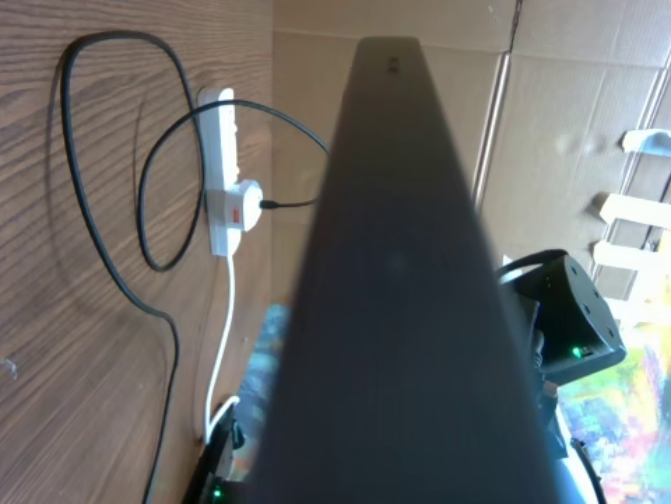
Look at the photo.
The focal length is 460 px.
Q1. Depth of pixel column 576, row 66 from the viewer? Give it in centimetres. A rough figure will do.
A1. ~85 cm

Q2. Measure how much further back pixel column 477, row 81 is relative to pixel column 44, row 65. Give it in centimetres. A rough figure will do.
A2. ~62 cm

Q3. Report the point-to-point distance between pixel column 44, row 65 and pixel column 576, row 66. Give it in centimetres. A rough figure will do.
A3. ~90 cm

